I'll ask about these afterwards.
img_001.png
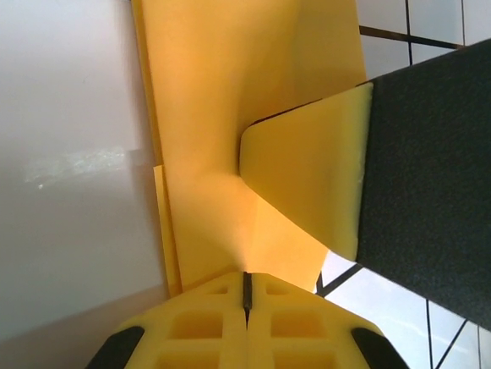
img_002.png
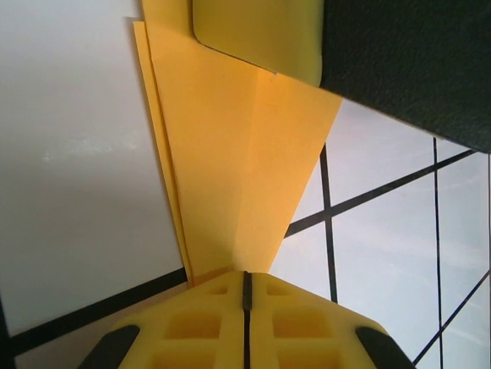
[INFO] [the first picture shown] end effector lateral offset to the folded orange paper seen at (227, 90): Left: 6mm.
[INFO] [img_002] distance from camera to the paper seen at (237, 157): 94mm.
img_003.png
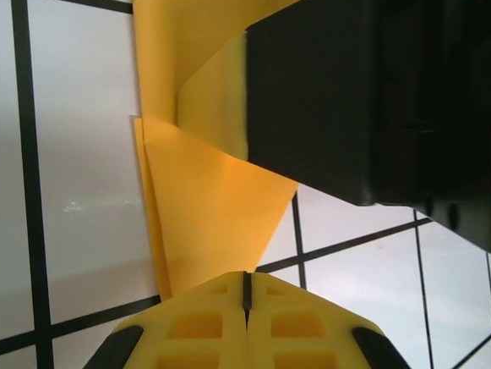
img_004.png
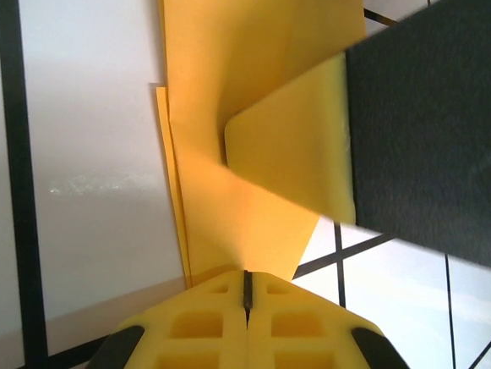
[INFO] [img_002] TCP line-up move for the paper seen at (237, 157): Left: 3mm, then up: 33mm.
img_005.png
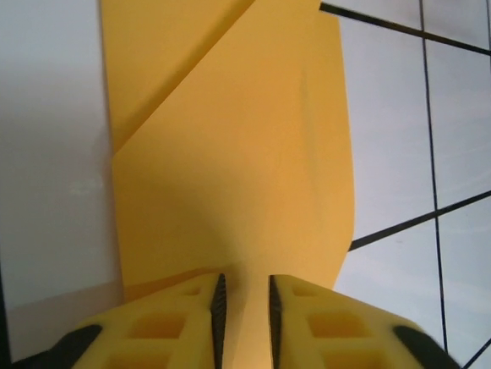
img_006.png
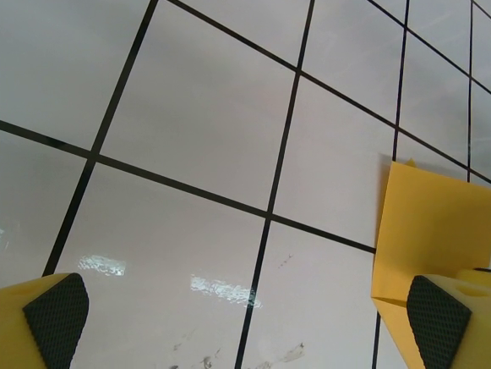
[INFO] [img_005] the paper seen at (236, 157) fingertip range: 40mm.
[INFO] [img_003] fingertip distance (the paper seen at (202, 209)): 38mm.
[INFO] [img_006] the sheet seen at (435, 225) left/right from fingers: Right: 144mm.
